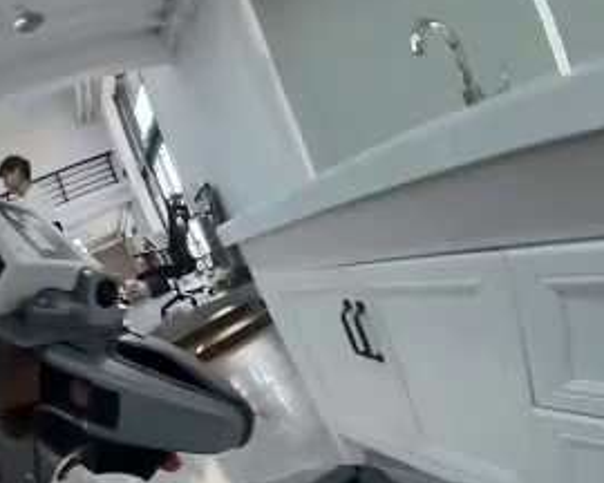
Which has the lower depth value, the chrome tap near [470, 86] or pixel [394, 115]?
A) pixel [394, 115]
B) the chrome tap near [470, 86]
B

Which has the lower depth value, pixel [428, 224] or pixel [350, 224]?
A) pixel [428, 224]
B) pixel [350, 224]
A

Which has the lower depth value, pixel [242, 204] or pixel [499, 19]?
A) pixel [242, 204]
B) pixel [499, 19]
B

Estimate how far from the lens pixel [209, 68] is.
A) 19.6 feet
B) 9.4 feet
B

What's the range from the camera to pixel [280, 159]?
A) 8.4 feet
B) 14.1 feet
A

